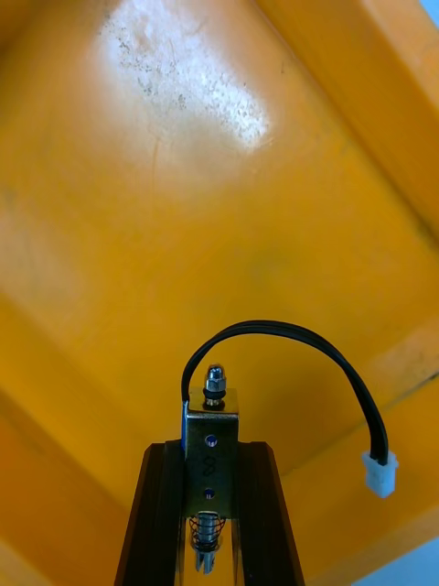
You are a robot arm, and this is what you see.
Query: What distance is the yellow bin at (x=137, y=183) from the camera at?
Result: approximately 8.0 inches
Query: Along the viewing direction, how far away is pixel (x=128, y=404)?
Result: approximately 9.3 inches
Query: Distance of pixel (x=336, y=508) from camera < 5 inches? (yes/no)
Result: no
